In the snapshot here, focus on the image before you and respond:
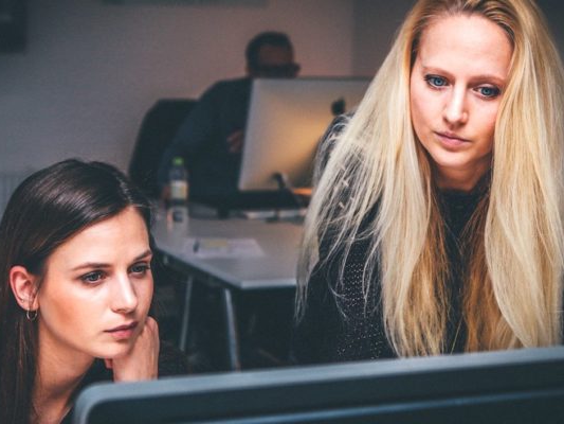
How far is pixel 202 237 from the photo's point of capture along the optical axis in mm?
2860

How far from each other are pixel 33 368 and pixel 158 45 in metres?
3.94

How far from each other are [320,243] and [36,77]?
382 cm

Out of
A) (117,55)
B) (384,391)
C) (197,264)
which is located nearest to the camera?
(384,391)

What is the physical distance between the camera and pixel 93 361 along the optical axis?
1.34 m

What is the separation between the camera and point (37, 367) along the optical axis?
4.25 feet

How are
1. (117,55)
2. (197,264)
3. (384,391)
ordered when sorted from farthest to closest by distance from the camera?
(117,55) → (197,264) → (384,391)

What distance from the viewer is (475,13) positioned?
3.78ft

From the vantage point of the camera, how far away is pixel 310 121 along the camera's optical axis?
115 inches

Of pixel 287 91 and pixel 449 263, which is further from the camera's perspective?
pixel 287 91

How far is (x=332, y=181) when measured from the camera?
1.32 m

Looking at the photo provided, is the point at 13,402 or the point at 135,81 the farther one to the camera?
the point at 135,81

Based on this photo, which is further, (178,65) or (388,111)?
(178,65)

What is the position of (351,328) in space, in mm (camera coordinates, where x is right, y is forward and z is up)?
(104, 1308, -173)

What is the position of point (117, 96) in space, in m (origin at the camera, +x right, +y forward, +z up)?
(-0.94, 4.99, 0.66)

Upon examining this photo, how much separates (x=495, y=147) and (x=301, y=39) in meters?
4.30

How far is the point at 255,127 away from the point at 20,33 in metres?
2.30

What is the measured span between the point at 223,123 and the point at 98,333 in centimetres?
237

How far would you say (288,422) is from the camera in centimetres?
46

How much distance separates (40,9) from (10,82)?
44cm

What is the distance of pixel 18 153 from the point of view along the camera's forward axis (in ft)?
16.0

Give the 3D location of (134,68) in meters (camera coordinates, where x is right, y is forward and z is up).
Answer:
(-0.85, 4.99, 0.82)

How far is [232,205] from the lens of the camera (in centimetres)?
343
